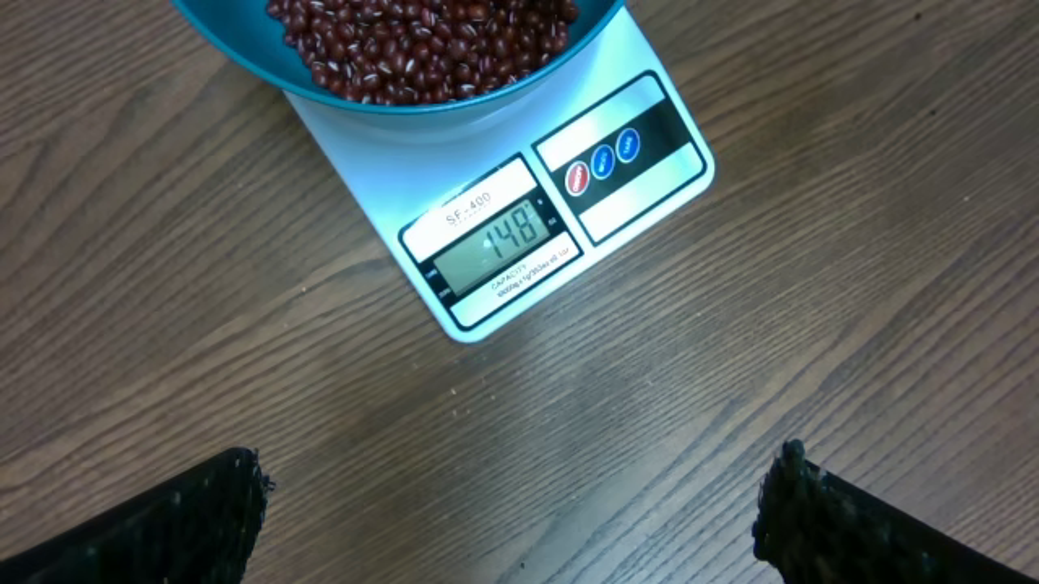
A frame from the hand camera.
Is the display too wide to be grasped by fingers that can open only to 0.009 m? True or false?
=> true
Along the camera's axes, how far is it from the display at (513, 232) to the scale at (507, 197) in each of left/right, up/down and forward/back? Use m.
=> left: 0.003 m; up: 0.016 m; back: 0.004 m
